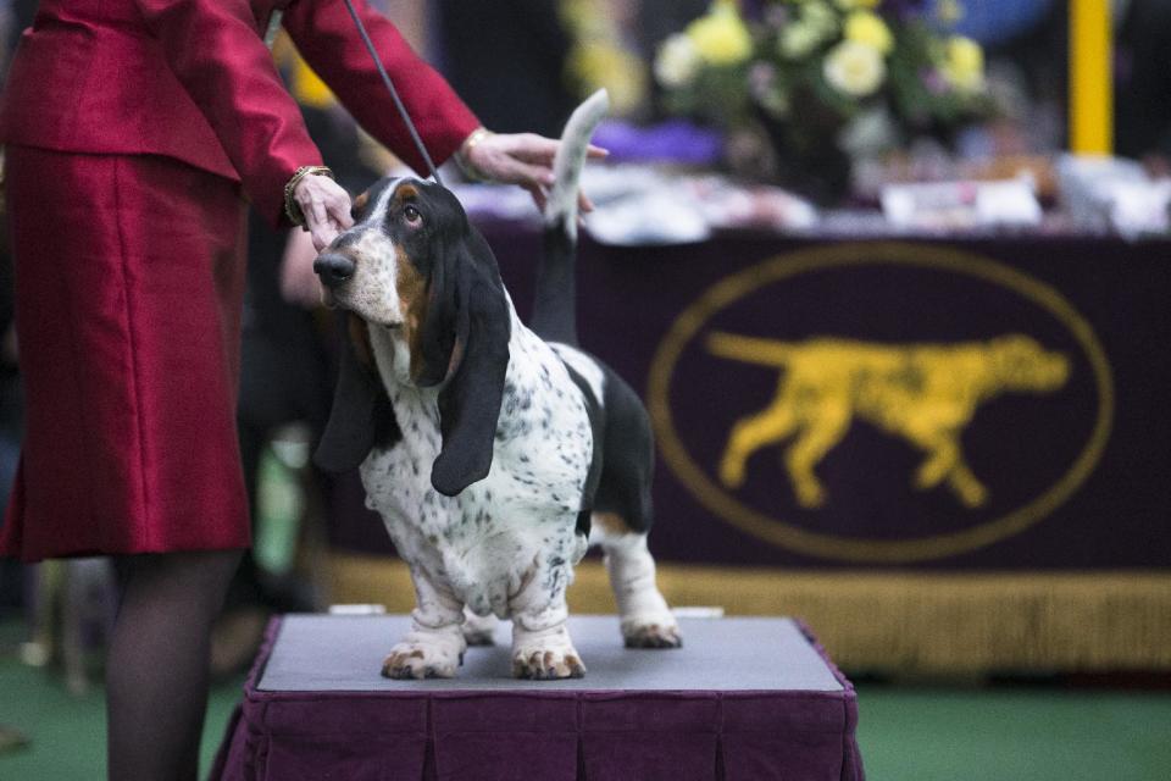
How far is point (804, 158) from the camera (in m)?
7.328
